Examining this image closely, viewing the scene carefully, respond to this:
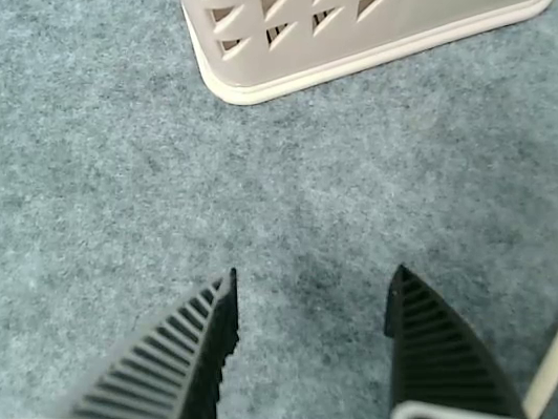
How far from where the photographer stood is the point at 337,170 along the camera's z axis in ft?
0.541

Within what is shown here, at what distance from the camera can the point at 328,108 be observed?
17.1cm

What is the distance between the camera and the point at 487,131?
0.547 feet

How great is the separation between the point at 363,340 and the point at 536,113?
98 millimetres

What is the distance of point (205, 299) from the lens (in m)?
0.111

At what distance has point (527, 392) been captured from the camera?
145 mm

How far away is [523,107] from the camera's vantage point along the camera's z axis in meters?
0.168

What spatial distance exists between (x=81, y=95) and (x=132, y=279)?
7.3 centimetres

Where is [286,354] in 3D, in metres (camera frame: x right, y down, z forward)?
(0.002, 0.045, 0.151)

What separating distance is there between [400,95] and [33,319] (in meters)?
0.146

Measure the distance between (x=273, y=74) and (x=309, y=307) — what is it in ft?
0.267

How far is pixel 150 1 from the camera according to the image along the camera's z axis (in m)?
0.183

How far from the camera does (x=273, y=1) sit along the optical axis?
135 mm

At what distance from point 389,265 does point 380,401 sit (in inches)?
1.64

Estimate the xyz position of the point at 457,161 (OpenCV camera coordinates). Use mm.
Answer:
(61, -16, 164)

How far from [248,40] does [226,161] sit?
1.65 inches

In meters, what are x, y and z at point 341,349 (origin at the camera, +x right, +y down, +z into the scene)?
(0.020, 0.044, 0.151)

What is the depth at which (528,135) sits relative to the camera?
16.6 centimetres
